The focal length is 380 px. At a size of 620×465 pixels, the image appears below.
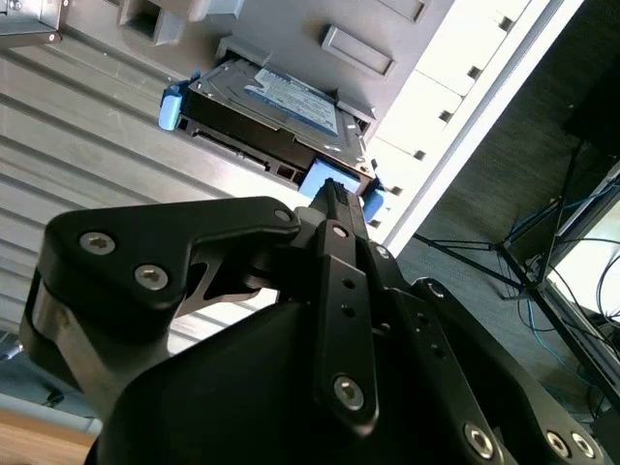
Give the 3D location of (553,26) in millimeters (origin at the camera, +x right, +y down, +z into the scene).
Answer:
(190, -158, 294)

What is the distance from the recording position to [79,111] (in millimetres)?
336

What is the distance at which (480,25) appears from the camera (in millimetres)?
295

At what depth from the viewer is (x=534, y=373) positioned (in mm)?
1692

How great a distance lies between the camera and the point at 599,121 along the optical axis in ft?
3.370

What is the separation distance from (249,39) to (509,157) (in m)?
1.121

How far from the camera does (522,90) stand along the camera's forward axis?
42.96 inches

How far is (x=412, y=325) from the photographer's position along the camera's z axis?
0.287ft

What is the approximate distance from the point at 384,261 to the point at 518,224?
1.382 metres

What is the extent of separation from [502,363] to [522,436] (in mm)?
18

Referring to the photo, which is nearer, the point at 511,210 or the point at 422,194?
the point at 422,194

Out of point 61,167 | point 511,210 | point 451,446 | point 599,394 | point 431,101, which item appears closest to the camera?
point 451,446

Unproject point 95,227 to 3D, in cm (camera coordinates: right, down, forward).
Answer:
(-4.3, -0.1, 7.7)

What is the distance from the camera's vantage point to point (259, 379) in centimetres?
6.7

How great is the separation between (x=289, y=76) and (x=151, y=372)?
0.280 meters

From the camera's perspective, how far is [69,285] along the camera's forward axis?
0.228 feet

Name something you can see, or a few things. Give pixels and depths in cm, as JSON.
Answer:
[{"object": "silver disk", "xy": [276, 112], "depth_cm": 20.1}]

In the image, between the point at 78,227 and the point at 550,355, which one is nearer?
the point at 78,227
